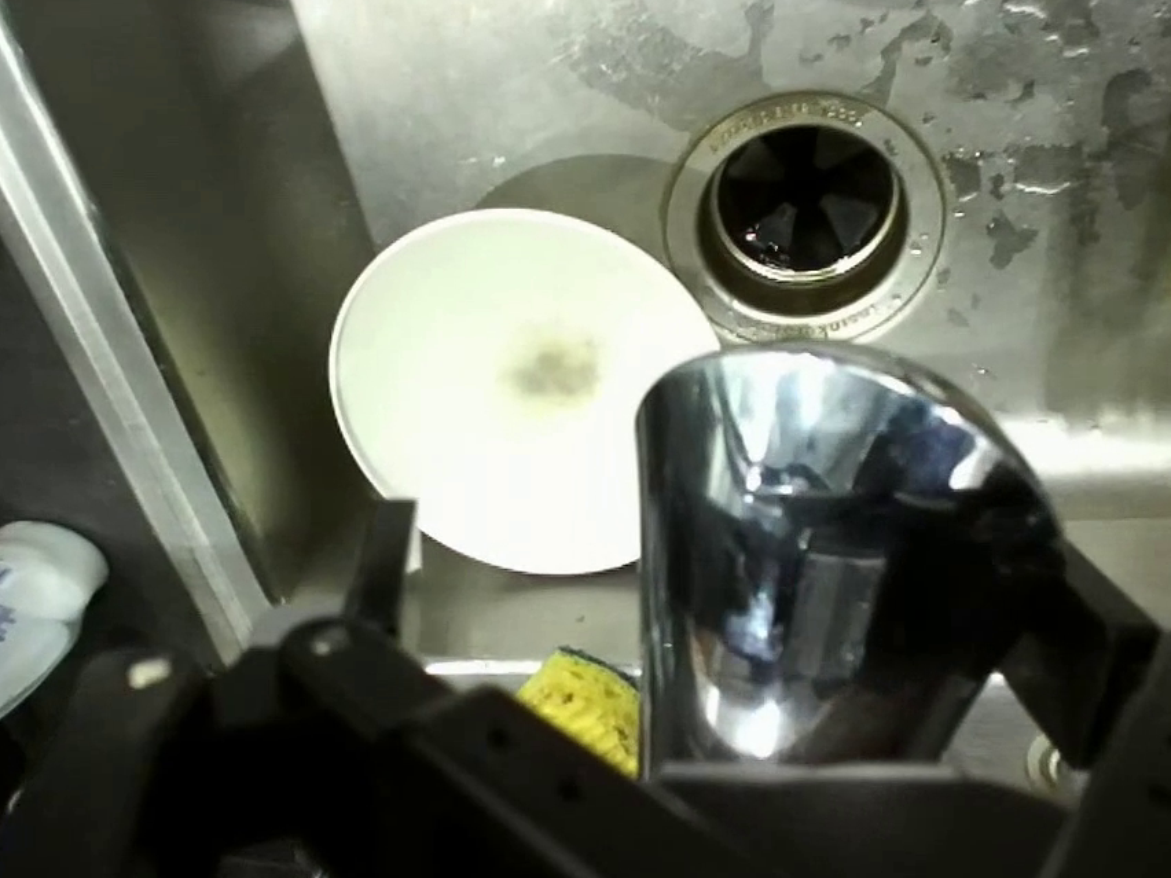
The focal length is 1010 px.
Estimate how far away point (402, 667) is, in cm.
11.0
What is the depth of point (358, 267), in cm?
48.8
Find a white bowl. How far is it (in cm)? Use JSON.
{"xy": [517, 322], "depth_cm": 44.7}
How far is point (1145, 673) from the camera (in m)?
0.118
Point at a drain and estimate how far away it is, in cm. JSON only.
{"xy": [804, 198], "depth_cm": 44.8}
